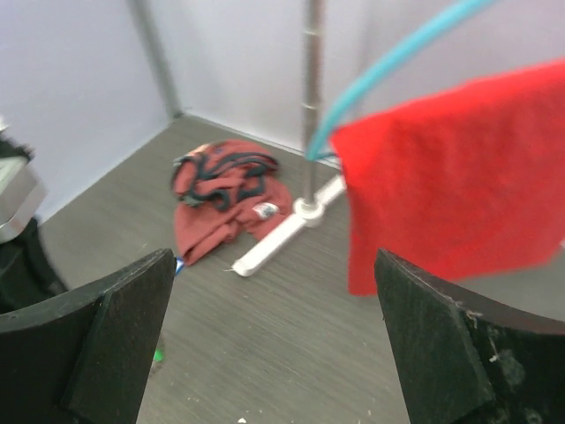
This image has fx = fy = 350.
> Give the 3D distance separating the red cloth seen at (459, 167) and the spot at (368, 161). Give it in m. Digits only.
0.086
> What's the depth to the red cloth seen at (459, 167) (m)? Digits only.
0.287
> From the camera, how far is the spot at (127, 167) (m)? Digits only.
0.831
> distance from camera to the spot at (179, 274) (m)? Digits only.
0.622
> Given 0.2 m, is the spot at (368, 161) nearer the camera than that?
No.
> So how far away from us is the spot at (296, 34) in this picture (m)? Digits only.
0.635
> what is distance of the spot at (199, 97) to the camera
Give it in m. Digits only.
0.907
